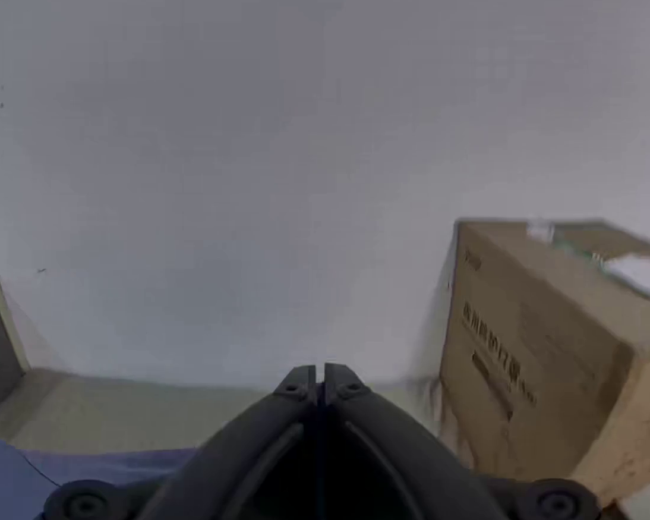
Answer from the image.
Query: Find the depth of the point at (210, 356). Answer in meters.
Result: 0.943 m
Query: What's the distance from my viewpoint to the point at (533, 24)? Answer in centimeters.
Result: 63.7 cm
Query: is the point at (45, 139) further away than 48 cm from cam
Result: yep
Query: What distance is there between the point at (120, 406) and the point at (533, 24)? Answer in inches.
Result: 63.4 in
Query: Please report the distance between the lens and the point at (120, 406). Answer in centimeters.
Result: 85.2 cm
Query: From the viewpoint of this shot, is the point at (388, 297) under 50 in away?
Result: yep
